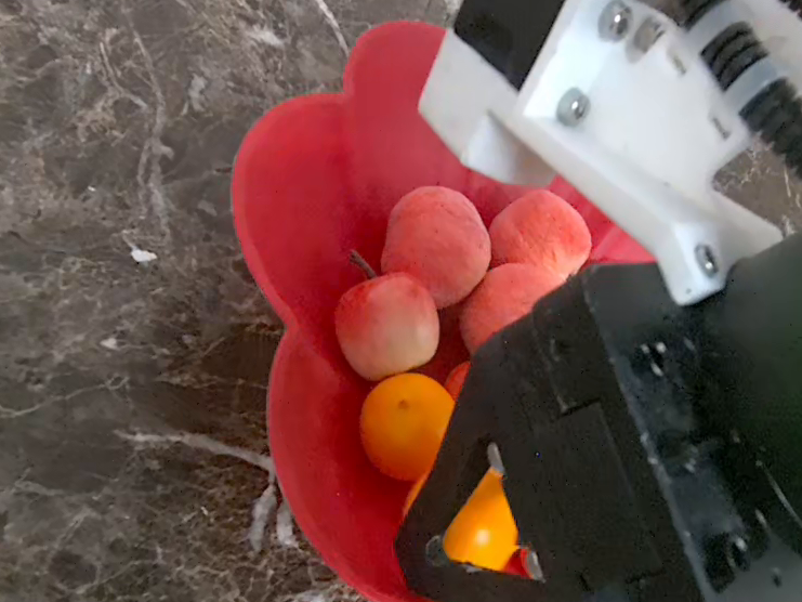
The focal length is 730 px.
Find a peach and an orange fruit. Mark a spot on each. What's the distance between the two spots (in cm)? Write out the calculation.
Peach: pixel (433, 224), depth ≈ 25.5 cm
Orange fruit: pixel (404, 414), depth ≈ 23.0 cm
Difference in the image plane ≈ 6.2 cm
Depth difference = 25.5 - 23.0 = 2.5 cm
Straight-line distance = √(difference in the image plane² + depth difference²) = √(6.2² + 2.5²) = 6.7 cm
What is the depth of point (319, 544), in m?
0.179
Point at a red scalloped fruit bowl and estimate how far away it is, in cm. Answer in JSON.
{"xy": [332, 156], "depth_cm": 24.0}
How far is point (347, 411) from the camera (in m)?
0.230
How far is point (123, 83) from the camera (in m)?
0.251
